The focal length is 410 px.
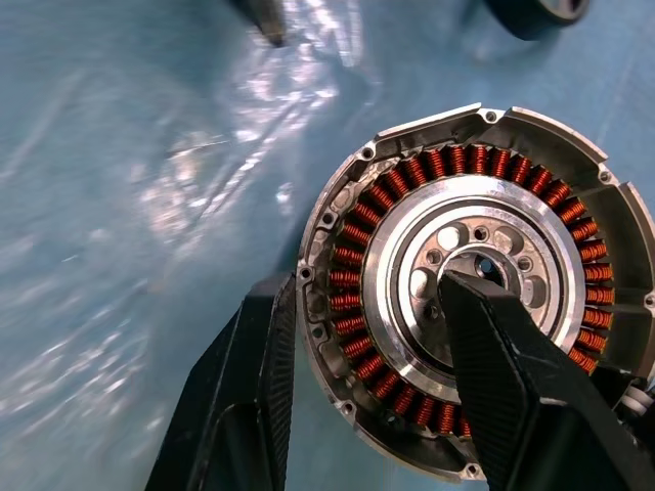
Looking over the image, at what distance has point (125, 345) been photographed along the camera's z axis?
10.9cm

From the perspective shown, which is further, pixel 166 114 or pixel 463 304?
pixel 166 114

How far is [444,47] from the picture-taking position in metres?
0.158

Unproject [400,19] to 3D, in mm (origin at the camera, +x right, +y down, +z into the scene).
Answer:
(30, -86, 152)

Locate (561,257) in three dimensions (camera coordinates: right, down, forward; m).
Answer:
(0.065, 0.003, 0.110)

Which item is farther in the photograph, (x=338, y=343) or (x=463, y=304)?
(x=338, y=343)

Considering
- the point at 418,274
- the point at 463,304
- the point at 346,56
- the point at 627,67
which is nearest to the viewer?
the point at 463,304

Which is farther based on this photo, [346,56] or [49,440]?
[346,56]

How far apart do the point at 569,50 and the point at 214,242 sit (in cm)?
18.4

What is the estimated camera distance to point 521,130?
0.111 meters

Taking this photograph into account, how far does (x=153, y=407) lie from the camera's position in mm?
111

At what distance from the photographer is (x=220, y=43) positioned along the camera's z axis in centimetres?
12.6

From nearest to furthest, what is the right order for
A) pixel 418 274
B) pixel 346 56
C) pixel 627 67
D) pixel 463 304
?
pixel 463 304, pixel 418 274, pixel 346 56, pixel 627 67

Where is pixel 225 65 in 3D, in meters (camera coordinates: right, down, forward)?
(-0.030, -0.056, 0.126)

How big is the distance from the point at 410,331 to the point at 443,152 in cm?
5.0

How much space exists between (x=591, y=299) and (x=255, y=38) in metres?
0.128

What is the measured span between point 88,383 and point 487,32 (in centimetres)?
19.1

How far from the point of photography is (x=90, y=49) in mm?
112

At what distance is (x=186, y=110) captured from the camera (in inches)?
4.73

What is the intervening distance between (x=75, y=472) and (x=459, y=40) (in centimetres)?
19.2

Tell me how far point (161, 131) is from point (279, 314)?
68 millimetres

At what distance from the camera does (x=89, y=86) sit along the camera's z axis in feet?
0.364

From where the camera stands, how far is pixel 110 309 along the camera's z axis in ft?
0.357
